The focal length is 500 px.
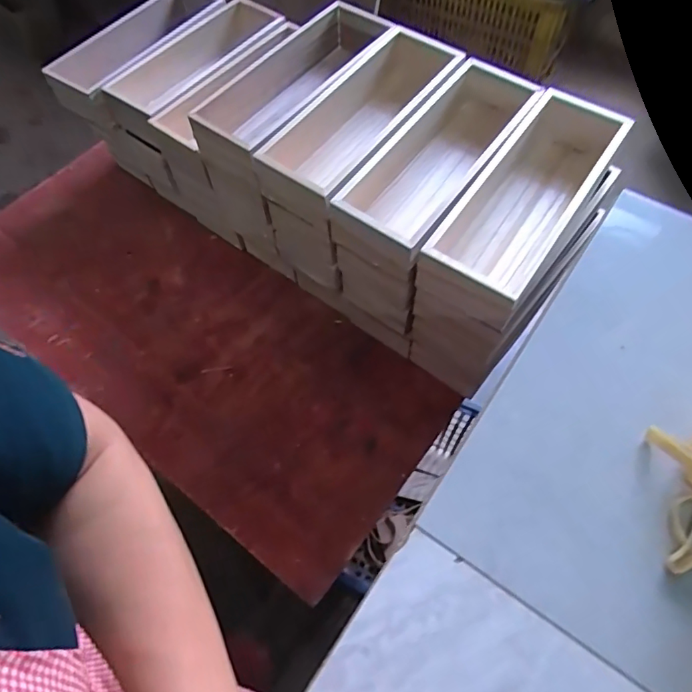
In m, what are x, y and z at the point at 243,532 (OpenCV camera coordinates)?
(-0.122, 0.223, 0.596)

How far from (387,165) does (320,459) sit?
1.194 feet

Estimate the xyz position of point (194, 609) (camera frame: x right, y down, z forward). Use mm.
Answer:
(-86, 150, 286)

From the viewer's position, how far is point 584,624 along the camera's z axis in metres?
0.339

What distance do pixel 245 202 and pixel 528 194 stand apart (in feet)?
1.142

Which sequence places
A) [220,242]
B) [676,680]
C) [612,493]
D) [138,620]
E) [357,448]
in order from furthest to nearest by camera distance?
[220,242], [357,448], [612,493], [676,680], [138,620]

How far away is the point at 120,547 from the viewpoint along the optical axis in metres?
0.282

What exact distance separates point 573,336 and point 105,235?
0.736 meters

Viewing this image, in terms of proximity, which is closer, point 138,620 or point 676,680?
point 138,620

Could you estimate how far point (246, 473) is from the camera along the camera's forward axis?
0.634 m

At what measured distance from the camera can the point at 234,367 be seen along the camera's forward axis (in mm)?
703

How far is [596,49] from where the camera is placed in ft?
5.248

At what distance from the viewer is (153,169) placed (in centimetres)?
77.9

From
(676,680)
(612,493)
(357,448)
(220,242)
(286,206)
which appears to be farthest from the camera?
(220,242)

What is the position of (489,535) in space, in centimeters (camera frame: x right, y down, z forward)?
(10.6, 13.9, 36.7)

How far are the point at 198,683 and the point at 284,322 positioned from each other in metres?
0.507

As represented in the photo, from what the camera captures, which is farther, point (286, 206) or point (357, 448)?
point (357, 448)

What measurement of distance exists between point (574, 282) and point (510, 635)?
0.962 ft

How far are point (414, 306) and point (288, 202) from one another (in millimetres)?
184

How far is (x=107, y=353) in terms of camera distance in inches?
28.14

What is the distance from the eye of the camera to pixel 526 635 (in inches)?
13.21

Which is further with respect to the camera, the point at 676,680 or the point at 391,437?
the point at 391,437

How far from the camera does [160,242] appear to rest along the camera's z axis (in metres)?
0.797
